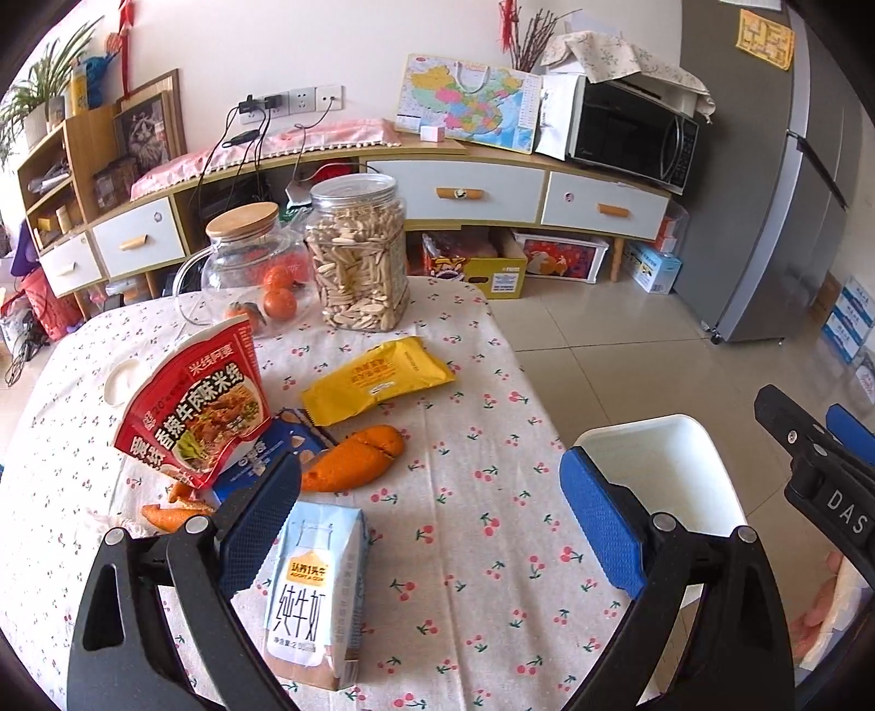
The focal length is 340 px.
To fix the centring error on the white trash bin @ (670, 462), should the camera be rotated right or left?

right

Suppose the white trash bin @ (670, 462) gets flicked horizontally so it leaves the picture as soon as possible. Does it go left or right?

right

